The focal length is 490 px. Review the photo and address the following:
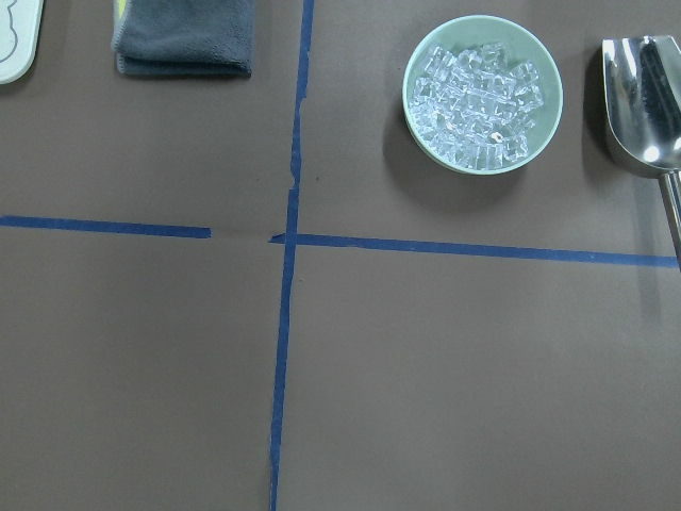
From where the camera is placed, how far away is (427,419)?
1.455 feet

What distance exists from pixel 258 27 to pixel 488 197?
0.27 m

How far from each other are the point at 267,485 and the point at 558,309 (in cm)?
30.8

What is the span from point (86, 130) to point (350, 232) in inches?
10.10

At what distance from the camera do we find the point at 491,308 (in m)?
0.45

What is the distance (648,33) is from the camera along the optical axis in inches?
18.81

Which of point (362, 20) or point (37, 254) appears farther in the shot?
point (362, 20)

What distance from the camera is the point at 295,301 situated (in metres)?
0.45

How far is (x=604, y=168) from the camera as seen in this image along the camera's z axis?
467 millimetres

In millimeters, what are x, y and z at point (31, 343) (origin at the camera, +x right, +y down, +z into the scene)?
(-273, 79, 431)

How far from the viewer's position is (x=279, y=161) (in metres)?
0.45

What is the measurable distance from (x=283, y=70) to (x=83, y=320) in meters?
0.29

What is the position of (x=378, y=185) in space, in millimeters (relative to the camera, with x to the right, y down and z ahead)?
(34, -63, 456)

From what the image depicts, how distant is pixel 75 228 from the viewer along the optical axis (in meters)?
0.44

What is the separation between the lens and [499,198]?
46.0cm

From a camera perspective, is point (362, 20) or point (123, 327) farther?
point (362, 20)

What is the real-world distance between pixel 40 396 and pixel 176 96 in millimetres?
292

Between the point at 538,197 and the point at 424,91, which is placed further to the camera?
the point at 538,197

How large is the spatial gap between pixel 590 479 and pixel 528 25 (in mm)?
430

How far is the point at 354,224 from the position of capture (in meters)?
0.45

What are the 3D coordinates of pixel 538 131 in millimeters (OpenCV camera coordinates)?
(167, -104, 417)
